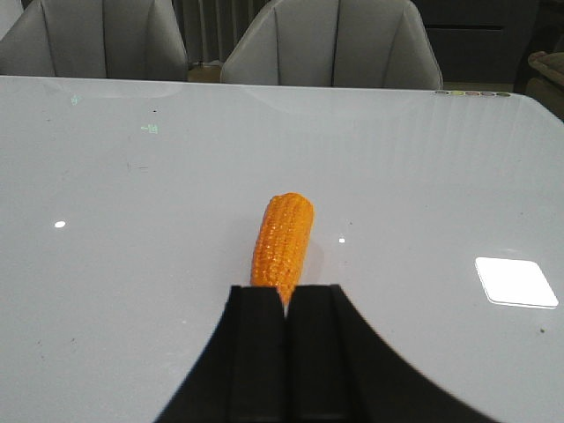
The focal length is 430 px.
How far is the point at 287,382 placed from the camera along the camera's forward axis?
0.259ft

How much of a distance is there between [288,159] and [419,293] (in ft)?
0.913

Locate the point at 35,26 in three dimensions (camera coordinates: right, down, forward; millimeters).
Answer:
(-614, -440, 1104)

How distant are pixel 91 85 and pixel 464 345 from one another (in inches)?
32.27

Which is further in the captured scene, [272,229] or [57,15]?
[57,15]

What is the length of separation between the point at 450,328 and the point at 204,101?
0.599m

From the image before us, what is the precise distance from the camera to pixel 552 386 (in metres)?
0.288

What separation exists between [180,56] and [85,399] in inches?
36.38

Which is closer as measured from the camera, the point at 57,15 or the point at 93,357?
the point at 93,357

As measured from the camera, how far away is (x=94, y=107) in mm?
758

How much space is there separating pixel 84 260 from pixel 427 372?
0.989ft

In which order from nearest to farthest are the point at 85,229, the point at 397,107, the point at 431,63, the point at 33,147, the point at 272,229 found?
the point at 272,229 → the point at 85,229 → the point at 33,147 → the point at 397,107 → the point at 431,63

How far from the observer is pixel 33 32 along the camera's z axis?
1100 mm

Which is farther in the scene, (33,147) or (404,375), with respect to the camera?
(33,147)

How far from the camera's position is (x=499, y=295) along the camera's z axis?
0.362 meters

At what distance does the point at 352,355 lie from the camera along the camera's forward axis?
0.080 metres

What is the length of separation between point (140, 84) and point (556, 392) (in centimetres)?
83.7

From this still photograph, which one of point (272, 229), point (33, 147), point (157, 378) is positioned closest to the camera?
point (157, 378)

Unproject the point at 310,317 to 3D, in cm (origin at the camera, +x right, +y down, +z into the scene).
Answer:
(0.7, 2.6, 9.9)

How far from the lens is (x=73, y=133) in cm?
65.4

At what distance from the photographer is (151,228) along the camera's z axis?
0.441 metres

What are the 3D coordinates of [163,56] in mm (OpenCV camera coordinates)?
(-286, -357, 1079)

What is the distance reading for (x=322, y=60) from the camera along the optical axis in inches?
39.80
